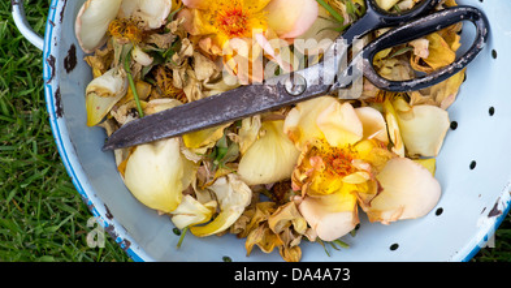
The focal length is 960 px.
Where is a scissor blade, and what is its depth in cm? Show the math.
Position in the image: (207, 114)
Edge pixels: (105, 142), (327, 87)
Apparent span = √((327 - 105)² + (142 - 87)²) = 229 px
True span ≈ 13.8 cm
Depth = focal length × true span / apparent span = 960 × 13.8 / 229 = 57.9 cm
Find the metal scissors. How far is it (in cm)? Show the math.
Position in the image: (324, 68)
Edge pixels: (103, 149), (475, 8)
Apparent span = √((475 - 103)² + (149 - 8)²) = 398 px
True span ≈ 24.0 cm
Depth = focal length × true span / apparent span = 960 × 24.0 / 398 = 57.9 cm
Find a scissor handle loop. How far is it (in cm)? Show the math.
Position in the image: (415, 34)
Edge pixels: (340, 81), (486, 22)
Apparent span = √((486 - 340)² + (81 - 22)²) = 157 px
True span ≈ 9.6 cm
Depth = focal length × true span / apparent span = 960 × 9.6 / 157 = 58.7 cm
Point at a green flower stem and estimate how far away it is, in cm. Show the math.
Position in the image: (131, 84)
Edge pixels: (126, 54), (141, 116)
Apparent span = √((141 - 126)² + (116 - 54)²) = 64 px
True span ≈ 3.9 cm
Depth = focal length × true span / apparent span = 960 × 3.9 / 64 = 58.5 cm
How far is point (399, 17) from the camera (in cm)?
58.6
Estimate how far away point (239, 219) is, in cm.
61.0
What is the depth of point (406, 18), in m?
0.589
